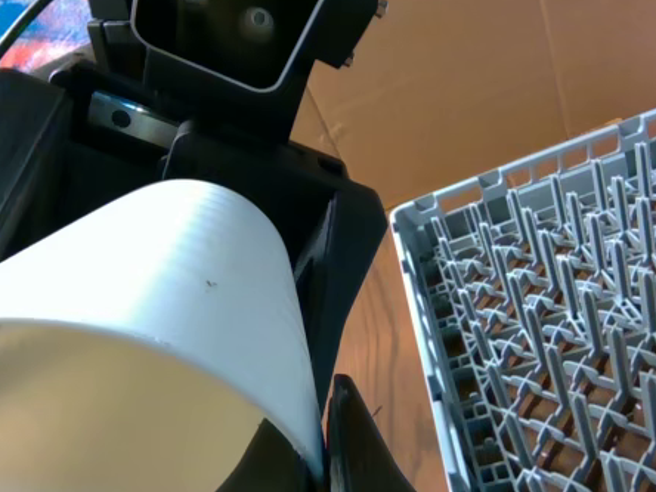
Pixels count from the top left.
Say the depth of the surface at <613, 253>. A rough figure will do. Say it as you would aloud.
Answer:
Fifty-five centimetres
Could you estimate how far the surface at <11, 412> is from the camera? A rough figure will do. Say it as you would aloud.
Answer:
Ten centimetres
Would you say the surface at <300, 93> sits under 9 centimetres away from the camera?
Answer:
Nope
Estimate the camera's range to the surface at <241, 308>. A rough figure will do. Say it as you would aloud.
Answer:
Eight centimetres
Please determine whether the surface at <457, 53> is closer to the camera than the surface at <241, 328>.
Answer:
Nope
